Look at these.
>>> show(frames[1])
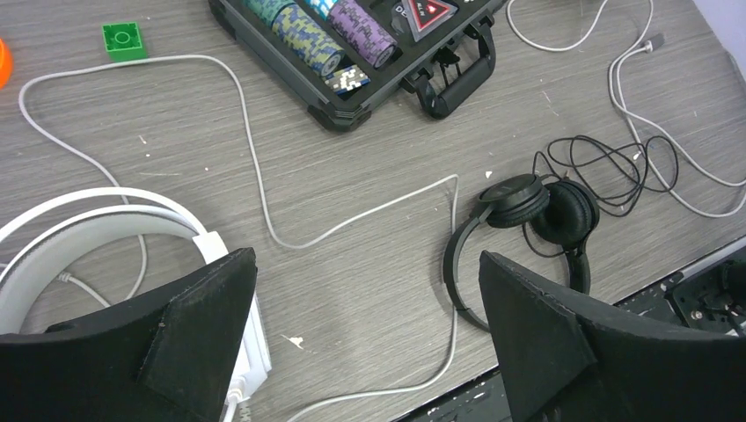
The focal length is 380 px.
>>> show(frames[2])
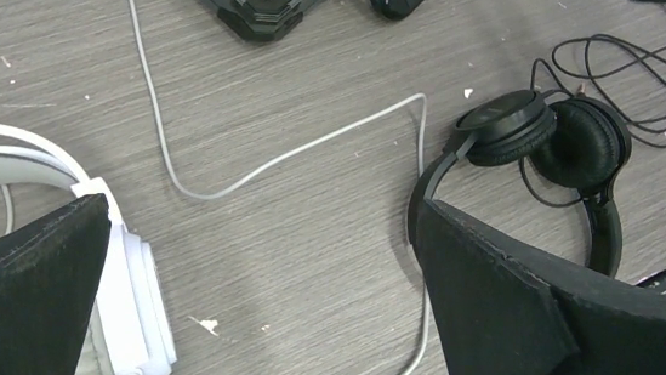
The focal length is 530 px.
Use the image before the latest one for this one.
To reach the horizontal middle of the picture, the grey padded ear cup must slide left.
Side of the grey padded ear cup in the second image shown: right.
